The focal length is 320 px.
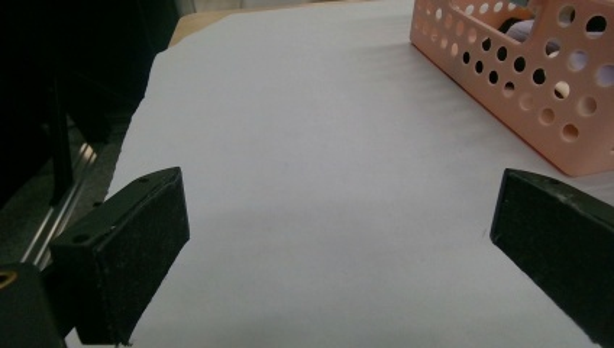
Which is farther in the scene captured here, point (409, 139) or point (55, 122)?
point (55, 122)

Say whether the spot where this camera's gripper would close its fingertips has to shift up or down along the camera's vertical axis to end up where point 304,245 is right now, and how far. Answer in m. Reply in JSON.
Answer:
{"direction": "down", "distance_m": 0.031}

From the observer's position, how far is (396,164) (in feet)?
0.589

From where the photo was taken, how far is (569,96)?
0.154 m

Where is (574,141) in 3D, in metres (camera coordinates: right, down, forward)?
(0.135, -0.017, 0.157)

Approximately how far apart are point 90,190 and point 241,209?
1258mm

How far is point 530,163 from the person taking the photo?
6.88 inches

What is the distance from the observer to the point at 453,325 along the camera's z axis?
11.6 cm

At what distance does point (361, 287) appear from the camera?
128 mm

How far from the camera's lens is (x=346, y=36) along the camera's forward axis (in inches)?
12.44

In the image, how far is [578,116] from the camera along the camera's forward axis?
0.499 feet

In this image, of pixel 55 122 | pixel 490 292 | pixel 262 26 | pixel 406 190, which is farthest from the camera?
pixel 55 122

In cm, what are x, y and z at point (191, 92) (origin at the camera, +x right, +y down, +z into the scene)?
(-9.0, -6.4, 24.5)

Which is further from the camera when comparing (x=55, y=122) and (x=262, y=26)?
(x=55, y=122)

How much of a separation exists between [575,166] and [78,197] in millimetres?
1367

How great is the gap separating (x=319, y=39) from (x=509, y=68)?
0.183m

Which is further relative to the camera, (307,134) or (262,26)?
(262,26)

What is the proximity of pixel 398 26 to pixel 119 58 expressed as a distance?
1.238 metres

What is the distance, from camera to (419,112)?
0.708 feet

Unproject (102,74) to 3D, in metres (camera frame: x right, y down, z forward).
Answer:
(-0.786, -0.381, 1.194)

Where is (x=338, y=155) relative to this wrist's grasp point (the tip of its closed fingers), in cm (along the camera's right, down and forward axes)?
(0.8, -1.3, 7.6)

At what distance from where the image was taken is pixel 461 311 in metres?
0.119

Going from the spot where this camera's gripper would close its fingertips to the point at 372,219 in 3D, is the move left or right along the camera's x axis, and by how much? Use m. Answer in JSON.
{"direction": "right", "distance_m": 0.022}

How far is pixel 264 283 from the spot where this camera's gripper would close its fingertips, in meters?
0.056

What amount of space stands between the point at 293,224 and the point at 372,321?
0.056 m

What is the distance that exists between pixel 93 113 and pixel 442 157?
1402 millimetres

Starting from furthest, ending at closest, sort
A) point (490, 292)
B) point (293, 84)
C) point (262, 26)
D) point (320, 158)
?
point (262, 26) → point (293, 84) → point (320, 158) → point (490, 292)
